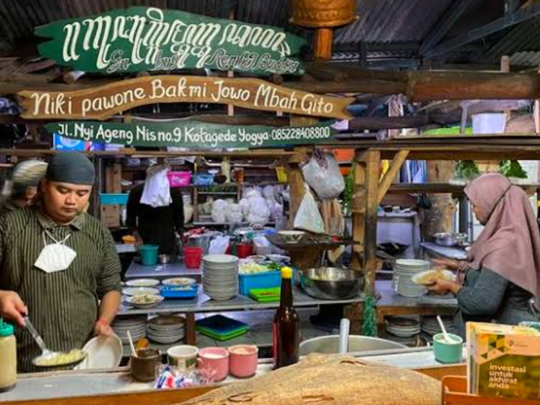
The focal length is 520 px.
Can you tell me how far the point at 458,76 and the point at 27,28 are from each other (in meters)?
5.66

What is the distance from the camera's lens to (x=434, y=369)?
211 centimetres

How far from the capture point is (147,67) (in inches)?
192

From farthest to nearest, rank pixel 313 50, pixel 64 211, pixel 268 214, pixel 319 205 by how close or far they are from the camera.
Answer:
pixel 268 214, pixel 319 205, pixel 313 50, pixel 64 211

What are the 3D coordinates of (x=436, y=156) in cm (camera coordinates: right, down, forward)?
(150, -42, 479)

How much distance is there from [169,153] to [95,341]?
2.82m

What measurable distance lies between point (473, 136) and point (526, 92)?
1.58 metres

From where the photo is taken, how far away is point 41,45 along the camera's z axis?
184 inches

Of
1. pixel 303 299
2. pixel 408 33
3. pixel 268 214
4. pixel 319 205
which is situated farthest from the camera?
pixel 268 214

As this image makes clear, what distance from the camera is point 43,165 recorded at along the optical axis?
11.9 feet

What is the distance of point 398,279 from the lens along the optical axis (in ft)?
16.7

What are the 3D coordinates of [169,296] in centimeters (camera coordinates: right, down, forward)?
(-88, 82, 451)

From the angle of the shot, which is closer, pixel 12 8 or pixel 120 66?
pixel 120 66

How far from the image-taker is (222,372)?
2.00 m

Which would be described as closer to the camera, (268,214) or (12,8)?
(12,8)

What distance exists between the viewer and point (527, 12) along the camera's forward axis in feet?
20.8

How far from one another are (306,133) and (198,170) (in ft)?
21.7

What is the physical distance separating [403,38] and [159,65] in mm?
5368

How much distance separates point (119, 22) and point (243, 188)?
21.7ft

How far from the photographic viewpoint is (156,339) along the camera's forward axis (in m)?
4.40

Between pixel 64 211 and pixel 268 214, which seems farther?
pixel 268 214

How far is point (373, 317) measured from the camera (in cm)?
442

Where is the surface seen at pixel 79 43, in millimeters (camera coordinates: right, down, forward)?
(-1765, -1474, 4712)
